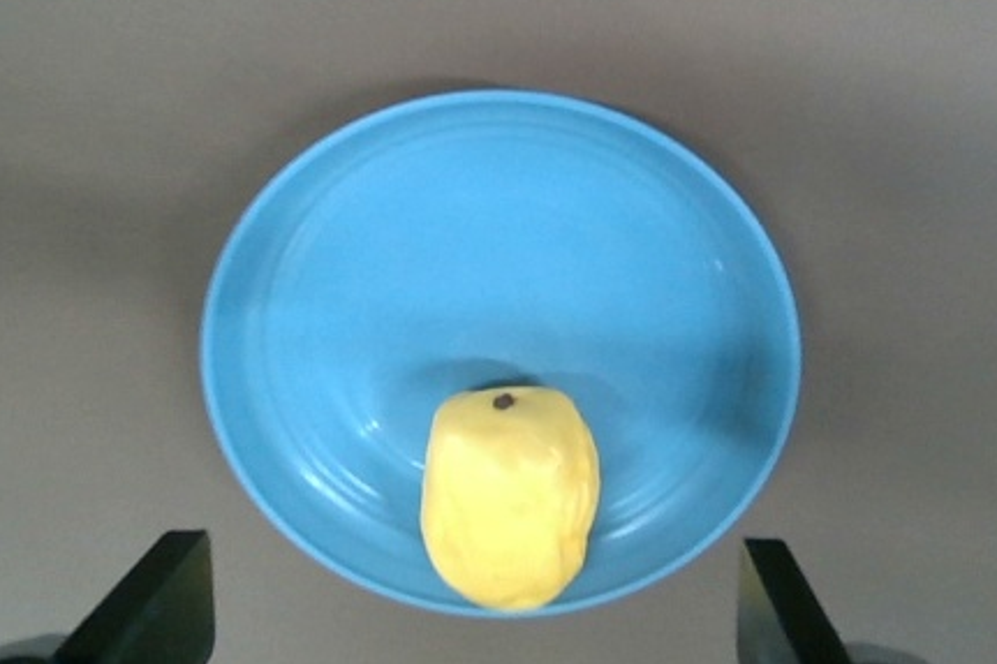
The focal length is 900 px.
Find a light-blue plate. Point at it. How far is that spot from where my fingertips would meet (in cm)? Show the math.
Where the fingertips would meet: pixel (483, 554), depth ≈ 16.4 cm
Light-blue plate: pixel (482, 237), depth ≈ 30.2 cm
Ahead = object depth - fingertip depth = 30.2 - 16.4 = 13.8 cm
Right of the fingertips ≈ -0.9 cm
Down from the fingertips ≈ -5.7 cm
Distance = √(ahead² + right² + down²) = √(13.8² + (-0.9)² + (-5.7)²) = 15.0 cm
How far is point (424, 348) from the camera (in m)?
0.316
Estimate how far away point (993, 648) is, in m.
0.369
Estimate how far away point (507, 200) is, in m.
0.297
